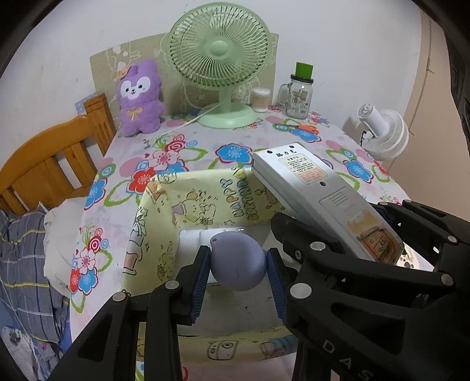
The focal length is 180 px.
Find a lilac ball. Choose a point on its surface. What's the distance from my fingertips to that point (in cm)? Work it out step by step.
Where the fingertips would meet: pixel (236, 251), depth: about 13.1 cm
Lilac ball: pixel (237, 257), depth: about 11.4 cm
Ahead = object depth - fingertip depth = 11.4 - 13.1 = -1.7 cm
Right of the fingertips: about 0.1 cm
Down from the fingertips: about -0.1 cm
Distance = sqrt(ahead^2 + right^2 + down^2) = sqrt((-1.7)^2 + 0.1^2 + (-0.1)^2) = 1.7 cm
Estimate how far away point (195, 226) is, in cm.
21.7
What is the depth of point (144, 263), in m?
0.121
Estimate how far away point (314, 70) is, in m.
0.503
